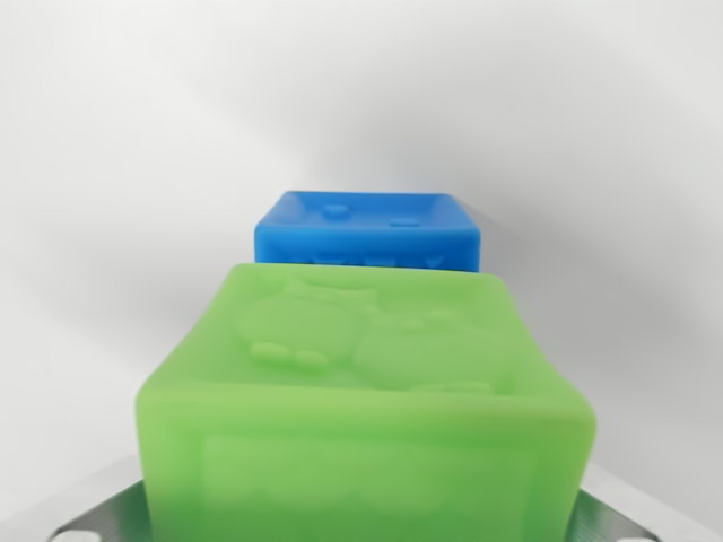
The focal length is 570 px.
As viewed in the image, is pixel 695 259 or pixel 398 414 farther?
pixel 695 259

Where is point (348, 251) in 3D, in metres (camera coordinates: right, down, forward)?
(-0.005, -0.005, 0.136)

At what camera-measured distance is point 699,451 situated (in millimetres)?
206

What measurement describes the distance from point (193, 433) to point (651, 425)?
18.2 centimetres

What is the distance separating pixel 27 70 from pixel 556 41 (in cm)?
15.8

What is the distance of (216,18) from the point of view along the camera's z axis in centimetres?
16.9

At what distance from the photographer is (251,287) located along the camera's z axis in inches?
3.82

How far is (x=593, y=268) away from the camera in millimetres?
188

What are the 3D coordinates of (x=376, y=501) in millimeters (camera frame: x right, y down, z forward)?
(1, 30, 76)

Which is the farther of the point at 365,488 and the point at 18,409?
the point at 18,409

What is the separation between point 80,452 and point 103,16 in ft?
0.491

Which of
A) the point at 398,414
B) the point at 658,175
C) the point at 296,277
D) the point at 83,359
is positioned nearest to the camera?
the point at 398,414

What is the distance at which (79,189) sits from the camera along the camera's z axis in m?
0.184

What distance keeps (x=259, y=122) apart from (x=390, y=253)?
0.070m

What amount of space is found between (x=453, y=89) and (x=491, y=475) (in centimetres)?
12.9

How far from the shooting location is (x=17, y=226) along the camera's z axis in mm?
187

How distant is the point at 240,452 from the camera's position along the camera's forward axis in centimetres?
7.3

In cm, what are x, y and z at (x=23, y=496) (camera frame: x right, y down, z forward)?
(-13.1, 8.4, 21.6)

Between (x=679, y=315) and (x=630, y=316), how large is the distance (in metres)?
0.016

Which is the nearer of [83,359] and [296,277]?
[296,277]

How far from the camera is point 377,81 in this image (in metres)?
0.173

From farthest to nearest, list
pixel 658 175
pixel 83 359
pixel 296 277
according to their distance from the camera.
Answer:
pixel 83 359 → pixel 658 175 → pixel 296 277

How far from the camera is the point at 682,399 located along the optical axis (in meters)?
0.200
